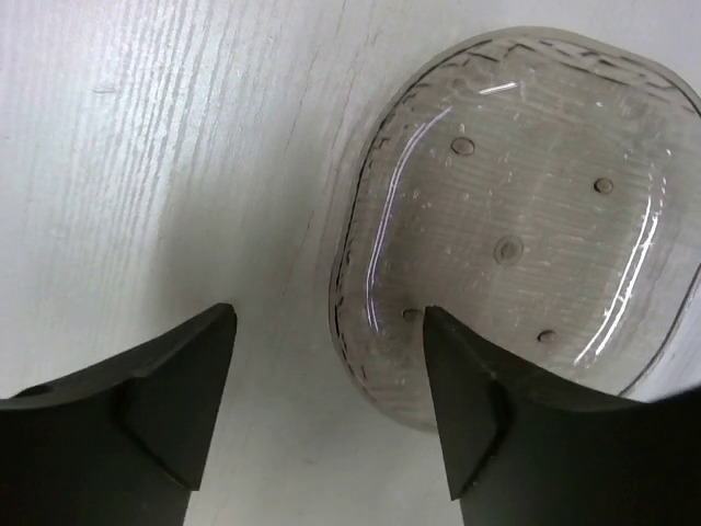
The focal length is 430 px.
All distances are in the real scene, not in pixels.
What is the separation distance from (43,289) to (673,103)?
23.8 cm

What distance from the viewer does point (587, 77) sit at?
15.2 centimetres

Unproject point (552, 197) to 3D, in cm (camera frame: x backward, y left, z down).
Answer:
(-16.3, -8.0, -2.6)

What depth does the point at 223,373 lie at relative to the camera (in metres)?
0.140

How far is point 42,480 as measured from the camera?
6.0 cm

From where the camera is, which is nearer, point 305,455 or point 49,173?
point 49,173

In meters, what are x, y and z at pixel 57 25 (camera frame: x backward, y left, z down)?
(-0.122, 0.082, -0.069)

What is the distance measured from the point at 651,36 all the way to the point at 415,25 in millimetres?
89

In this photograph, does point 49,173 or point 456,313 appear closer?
point 49,173

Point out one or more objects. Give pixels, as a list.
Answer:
- clear plate [515, 219]

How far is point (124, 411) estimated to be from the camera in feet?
0.258

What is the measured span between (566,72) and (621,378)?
5.49 inches

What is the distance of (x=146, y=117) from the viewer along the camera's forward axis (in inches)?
5.23

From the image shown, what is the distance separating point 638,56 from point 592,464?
0.537ft

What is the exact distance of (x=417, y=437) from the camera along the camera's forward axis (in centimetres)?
18.7

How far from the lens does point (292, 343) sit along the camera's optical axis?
16.3 centimetres

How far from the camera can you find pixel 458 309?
16.9 centimetres
